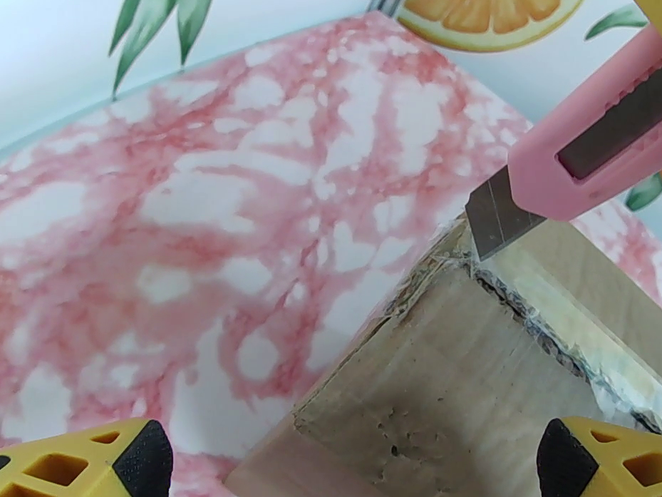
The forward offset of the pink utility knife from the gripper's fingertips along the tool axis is 3 centimetres.
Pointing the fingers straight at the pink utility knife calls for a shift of 6 centimetres to the right and 5 centimetres up.
